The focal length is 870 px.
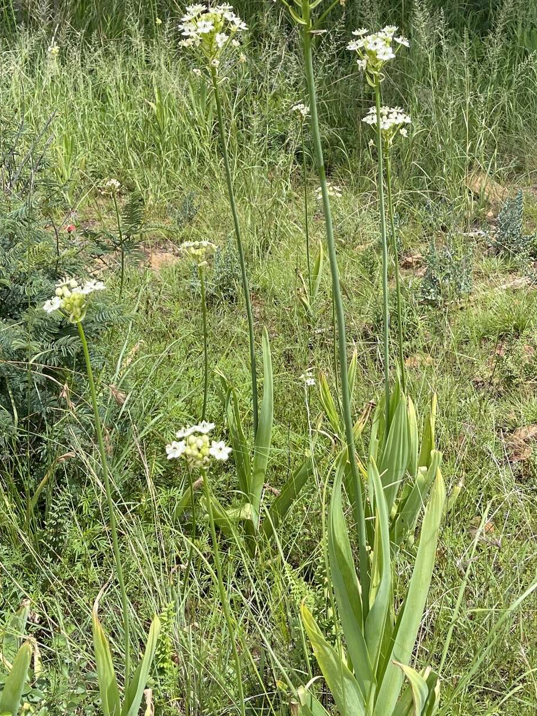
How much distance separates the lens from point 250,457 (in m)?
2.10

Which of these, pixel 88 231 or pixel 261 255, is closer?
pixel 88 231

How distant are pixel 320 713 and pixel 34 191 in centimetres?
184

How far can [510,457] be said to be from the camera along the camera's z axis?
2.51 metres

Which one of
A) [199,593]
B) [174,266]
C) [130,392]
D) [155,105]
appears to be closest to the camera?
[199,593]

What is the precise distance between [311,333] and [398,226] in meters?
0.81

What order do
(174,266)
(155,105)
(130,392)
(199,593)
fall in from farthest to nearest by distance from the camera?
1. (155,105)
2. (174,266)
3. (130,392)
4. (199,593)

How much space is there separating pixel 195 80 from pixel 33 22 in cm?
131

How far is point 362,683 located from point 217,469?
0.94m

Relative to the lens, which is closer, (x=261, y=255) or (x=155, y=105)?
(x=261, y=255)

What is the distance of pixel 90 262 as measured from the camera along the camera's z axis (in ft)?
8.47

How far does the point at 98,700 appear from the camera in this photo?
5.64ft

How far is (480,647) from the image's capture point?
1832 millimetres

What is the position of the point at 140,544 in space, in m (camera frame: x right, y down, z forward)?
(-0.27, 0.40, 1.87)

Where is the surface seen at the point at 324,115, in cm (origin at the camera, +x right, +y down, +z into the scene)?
(28, -121, 432)

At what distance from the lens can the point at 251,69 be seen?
14.5ft

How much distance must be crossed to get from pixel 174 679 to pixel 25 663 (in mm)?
345

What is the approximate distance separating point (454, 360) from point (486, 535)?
782 mm

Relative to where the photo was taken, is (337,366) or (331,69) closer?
(337,366)

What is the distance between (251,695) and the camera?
5.91 feet

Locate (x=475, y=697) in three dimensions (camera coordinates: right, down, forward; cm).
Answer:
(42, 69, 180)

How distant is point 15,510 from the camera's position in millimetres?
2181

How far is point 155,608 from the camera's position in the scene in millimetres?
1816
